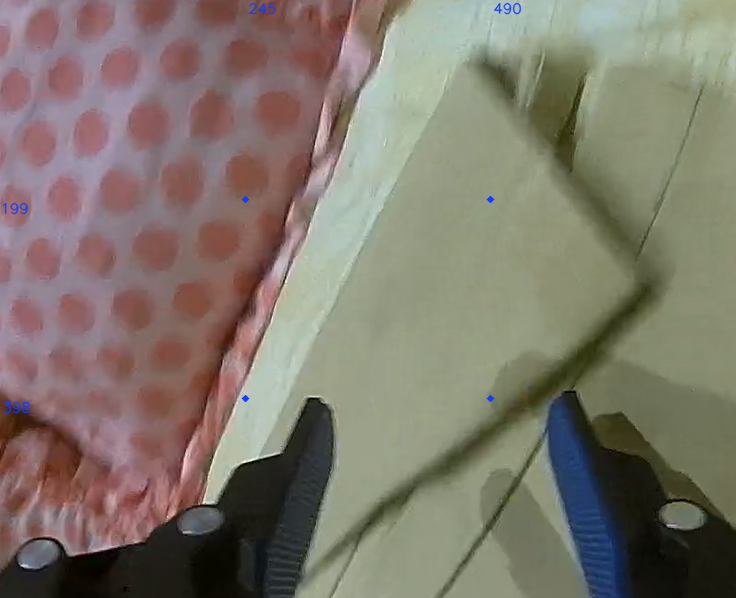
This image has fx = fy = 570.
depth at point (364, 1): 35 centimeters
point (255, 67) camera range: 36 centimeters
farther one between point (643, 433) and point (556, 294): point (556, 294)
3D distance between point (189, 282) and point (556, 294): 30 centimeters
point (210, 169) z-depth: 36 centimeters
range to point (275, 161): 37 centimeters
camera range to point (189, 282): 38 centimeters
